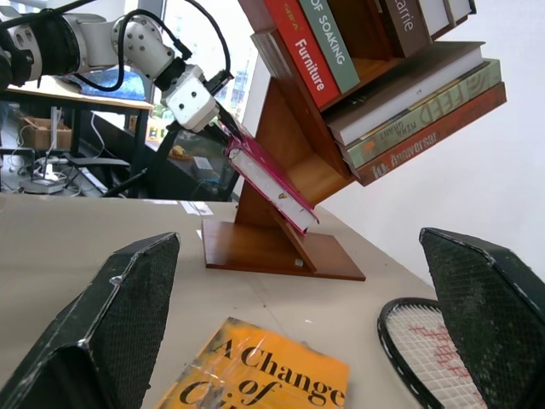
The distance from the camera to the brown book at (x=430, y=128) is 18 in.
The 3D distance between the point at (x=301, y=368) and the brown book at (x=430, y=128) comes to 14 in.
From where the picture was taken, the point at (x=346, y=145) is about 18 in away.
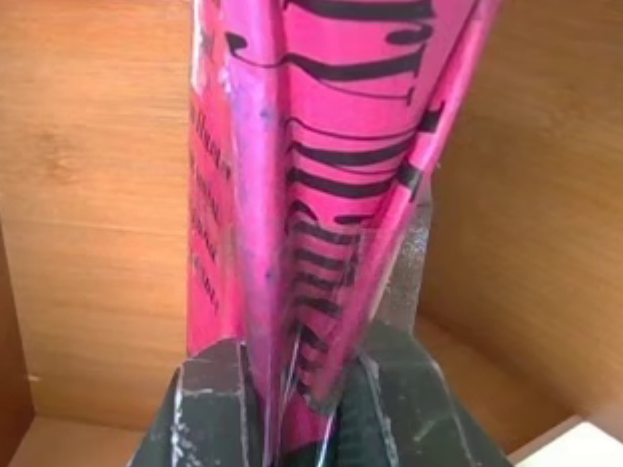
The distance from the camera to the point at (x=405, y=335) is 3 in.
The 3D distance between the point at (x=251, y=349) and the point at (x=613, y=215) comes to 10 in.
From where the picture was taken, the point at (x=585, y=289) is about 13 in away.
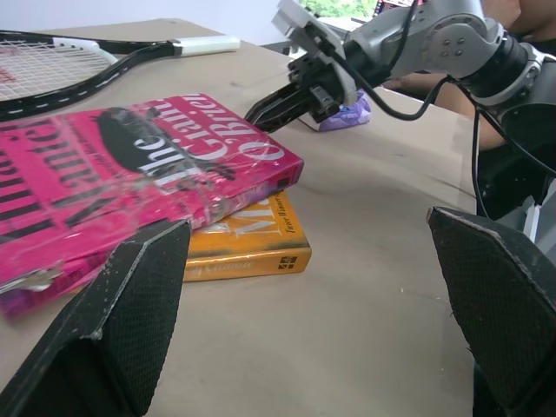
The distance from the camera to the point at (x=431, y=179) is 16 in.
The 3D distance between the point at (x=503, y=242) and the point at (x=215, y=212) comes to 8 in.
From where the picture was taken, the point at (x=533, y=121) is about 13 in away.
